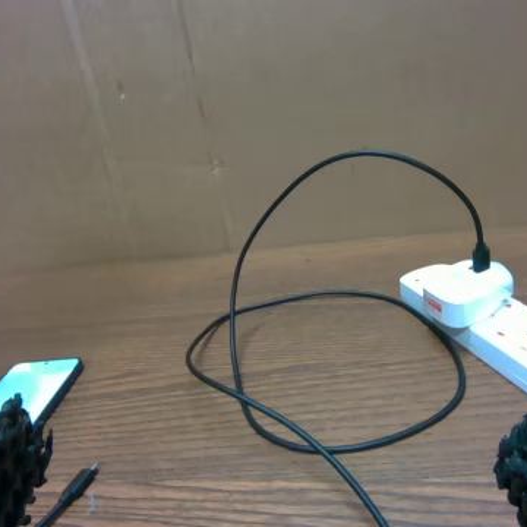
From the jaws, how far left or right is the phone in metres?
0.226 to the left
